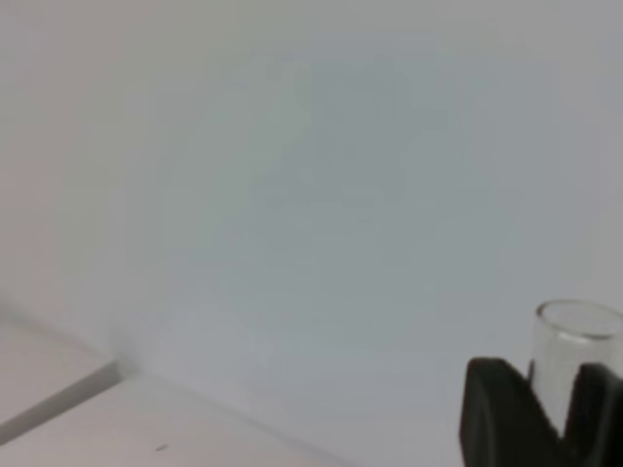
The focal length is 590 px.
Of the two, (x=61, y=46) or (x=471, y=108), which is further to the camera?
(x=61, y=46)

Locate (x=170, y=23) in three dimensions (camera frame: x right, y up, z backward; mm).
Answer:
(-101, 176, -462)

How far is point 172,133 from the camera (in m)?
0.491

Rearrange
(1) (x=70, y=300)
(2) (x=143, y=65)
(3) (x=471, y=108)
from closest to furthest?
(3) (x=471, y=108) < (2) (x=143, y=65) < (1) (x=70, y=300)

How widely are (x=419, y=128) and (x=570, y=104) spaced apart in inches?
3.37

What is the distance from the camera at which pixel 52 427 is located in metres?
0.538

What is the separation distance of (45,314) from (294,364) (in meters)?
0.385

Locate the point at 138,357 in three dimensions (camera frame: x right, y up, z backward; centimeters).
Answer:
(-16.8, -11.0, -61.4)

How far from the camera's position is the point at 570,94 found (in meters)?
0.297

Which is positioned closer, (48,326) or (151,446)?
(151,446)

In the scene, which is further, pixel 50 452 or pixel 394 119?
pixel 50 452

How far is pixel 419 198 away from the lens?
0.366m

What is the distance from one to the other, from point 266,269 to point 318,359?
80 millimetres

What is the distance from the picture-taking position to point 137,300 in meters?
0.590

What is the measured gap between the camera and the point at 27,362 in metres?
0.663

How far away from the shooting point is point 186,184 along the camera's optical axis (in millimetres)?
497

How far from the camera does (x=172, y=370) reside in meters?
0.582

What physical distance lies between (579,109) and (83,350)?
57.6 centimetres

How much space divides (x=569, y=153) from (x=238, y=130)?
0.773 feet

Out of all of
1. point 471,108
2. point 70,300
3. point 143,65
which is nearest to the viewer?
point 471,108

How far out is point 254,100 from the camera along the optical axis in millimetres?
428

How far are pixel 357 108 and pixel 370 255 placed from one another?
9.6 centimetres

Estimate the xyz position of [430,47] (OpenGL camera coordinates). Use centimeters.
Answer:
(7.4, 11.6, -33.8)
